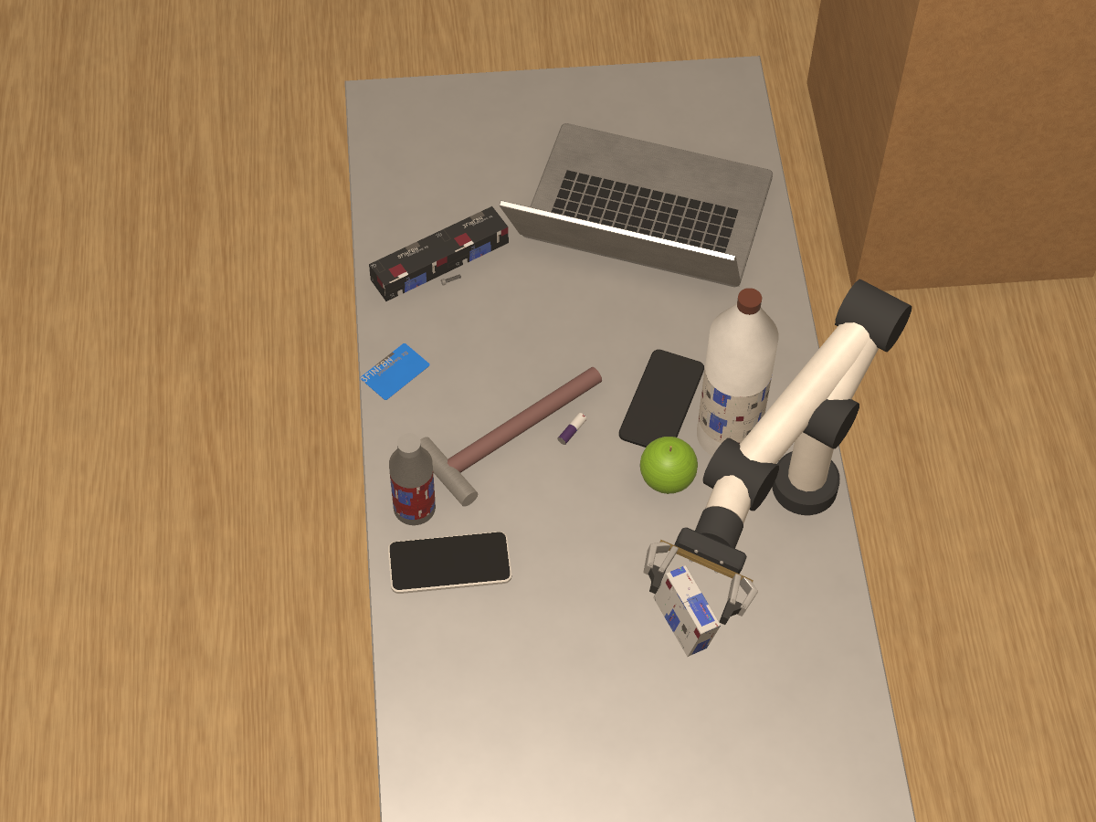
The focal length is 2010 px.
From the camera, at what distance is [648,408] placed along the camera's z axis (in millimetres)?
2771

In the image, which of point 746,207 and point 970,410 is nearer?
point 746,207

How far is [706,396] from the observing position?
2652 millimetres

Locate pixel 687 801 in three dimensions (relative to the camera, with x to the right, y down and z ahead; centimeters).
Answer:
(17.0, 47.8, 246.2)

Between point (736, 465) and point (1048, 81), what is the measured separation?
50.39 inches

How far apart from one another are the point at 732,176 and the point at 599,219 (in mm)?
217

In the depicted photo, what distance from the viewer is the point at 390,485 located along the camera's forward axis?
270.8 centimetres

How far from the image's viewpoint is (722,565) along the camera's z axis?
8.115 ft

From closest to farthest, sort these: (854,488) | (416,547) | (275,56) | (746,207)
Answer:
(416,547) < (746,207) < (854,488) < (275,56)

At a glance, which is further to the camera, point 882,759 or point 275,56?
point 275,56

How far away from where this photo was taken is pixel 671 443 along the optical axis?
8.750 ft

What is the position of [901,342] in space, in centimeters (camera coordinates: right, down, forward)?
(67.7, -13.2, 384.8)

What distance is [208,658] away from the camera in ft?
11.354

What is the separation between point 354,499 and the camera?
364.1cm

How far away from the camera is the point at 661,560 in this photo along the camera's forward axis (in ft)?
8.689

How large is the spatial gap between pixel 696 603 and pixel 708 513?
0.445 feet

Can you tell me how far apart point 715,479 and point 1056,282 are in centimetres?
163.6
